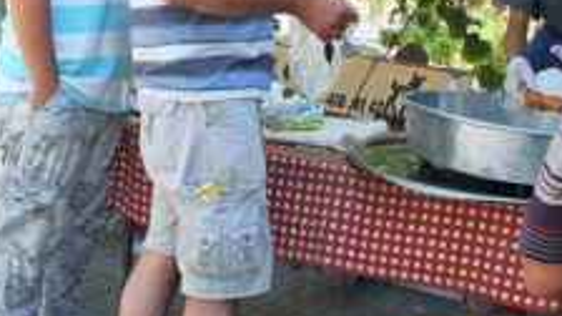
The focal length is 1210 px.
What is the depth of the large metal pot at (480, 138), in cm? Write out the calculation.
Opposite edges: (403, 113), (549, 144)
Physical size ≈ 36.8 cm
Size in the image = √((549 - 403)² + (144 - 113)²) = 149 px
Depth = focal length × physical size / size in the image = 1210 × 36.8 / 149 = 298.8 cm
